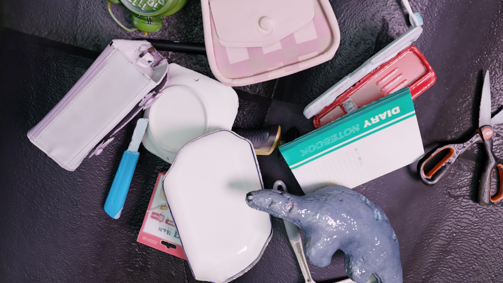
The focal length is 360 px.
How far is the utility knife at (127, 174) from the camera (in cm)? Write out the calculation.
Edge pixels: (142, 118), (110, 216)
Physical size across the view ≈ 18.2 cm
Size in pixels = √((142 - 110)² + (216 - 118)²) = 103 px
Distance from the camera = focal length · physical size / size in pixels = 360 · 18.2 / 103 = 63.6 cm
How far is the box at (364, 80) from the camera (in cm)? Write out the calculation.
Edge pixels: (304, 115), (421, 29)
Physical size across the view ≈ 22.3 cm
Size in pixels = √((421 - 304)² + (115 - 29)²) = 145 px
Distance from the camera = focal length · physical size / size in pixels = 360 · 22.3 / 145 = 55.4 cm
